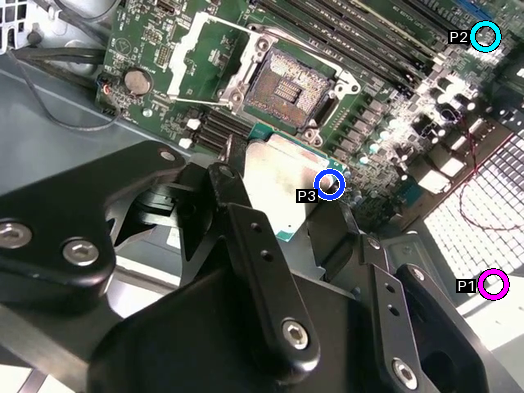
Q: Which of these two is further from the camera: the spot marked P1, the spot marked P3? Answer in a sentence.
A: Seen from the camera, of the spot marked P1 and the spot marked P3 the further one is the spot marked P1.
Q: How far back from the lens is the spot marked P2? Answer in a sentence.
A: In this image, the depth of the spot marked P2 is roughly 0.240 m.
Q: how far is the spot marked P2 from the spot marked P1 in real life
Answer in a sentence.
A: As the crow flies, the spot marked P1 to the spot marked P2 is 0.181 m.
